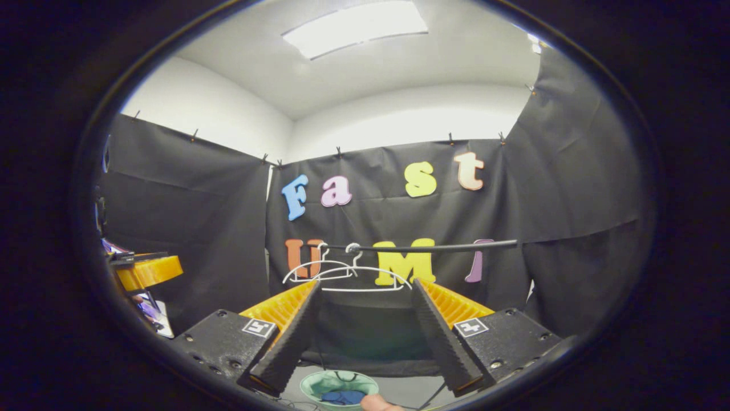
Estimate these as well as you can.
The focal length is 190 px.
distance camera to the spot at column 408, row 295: 916mm
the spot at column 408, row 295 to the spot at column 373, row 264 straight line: 292mm
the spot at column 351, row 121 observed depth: 1824mm
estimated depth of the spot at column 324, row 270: 1036mm
